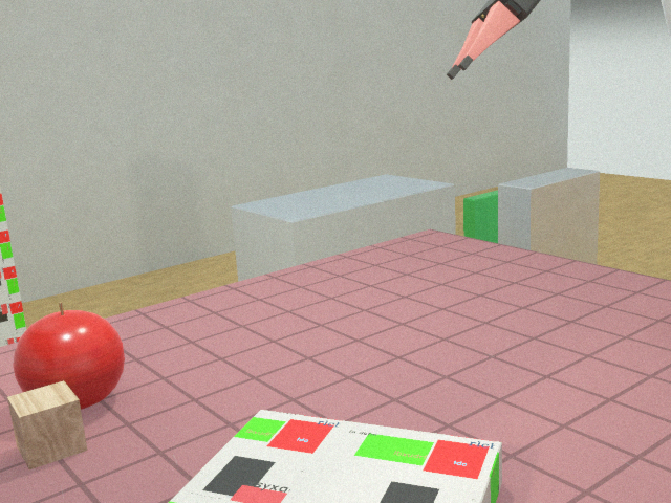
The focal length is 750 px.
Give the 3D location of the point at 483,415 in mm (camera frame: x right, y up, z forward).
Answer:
(109, -121, 553)

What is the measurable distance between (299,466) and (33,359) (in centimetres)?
24.0

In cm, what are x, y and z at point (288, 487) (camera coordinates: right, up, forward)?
(-2.6, -13.4, 42.7)

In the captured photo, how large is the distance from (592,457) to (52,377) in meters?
0.388

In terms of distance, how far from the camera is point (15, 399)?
0.534 m

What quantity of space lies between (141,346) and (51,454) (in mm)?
207

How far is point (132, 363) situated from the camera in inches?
27.04

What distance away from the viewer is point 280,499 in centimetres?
41.6

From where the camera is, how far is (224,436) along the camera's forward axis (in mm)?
546

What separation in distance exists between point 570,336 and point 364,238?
1.482 m

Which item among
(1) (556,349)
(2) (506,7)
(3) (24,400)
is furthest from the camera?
(2) (506,7)

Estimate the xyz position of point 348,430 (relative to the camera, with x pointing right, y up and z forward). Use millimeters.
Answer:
(8, -116, 486)

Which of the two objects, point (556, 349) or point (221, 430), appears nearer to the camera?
point (221, 430)

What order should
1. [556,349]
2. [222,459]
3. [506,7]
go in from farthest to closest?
1. [506,7]
2. [556,349]
3. [222,459]

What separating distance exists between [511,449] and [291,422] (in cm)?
14.8

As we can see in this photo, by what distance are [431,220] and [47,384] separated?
6.010 feet

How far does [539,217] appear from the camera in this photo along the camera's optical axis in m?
2.531

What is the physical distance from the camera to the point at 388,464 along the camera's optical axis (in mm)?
443

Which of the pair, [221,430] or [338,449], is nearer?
[338,449]

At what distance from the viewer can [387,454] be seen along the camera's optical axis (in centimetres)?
45.5

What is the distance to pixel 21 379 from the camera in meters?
0.572

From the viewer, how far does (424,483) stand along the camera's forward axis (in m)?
0.422
